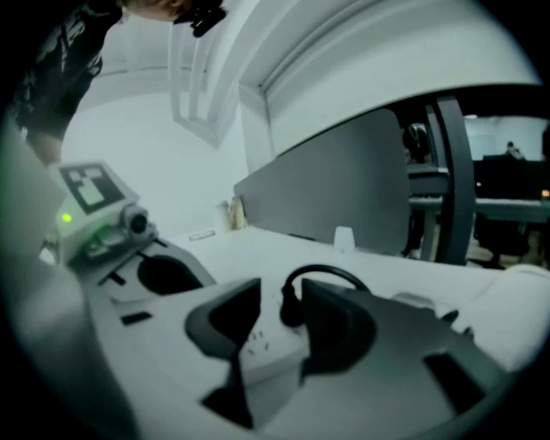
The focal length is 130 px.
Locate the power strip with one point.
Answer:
(268,353)

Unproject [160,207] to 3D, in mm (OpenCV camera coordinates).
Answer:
(-1177, -107, 1040)

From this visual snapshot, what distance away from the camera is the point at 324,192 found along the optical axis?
268mm

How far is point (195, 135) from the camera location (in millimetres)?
1196

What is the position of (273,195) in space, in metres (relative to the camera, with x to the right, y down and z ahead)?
(-0.013, -0.077, 0.435)

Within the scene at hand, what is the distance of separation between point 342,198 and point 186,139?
1.687m

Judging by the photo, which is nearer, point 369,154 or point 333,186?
point 369,154

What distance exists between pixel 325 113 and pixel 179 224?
1.501 m

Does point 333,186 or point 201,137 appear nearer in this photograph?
point 333,186

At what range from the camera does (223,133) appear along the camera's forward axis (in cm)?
112.3

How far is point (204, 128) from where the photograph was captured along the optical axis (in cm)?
124.5

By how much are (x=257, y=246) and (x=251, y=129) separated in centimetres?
77.6

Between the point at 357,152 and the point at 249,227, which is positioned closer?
the point at 357,152

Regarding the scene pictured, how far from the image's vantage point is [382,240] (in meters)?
0.189

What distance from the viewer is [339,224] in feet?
0.849

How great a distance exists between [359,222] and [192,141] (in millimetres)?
1714

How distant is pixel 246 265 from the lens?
272 millimetres

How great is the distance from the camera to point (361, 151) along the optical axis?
0.598ft
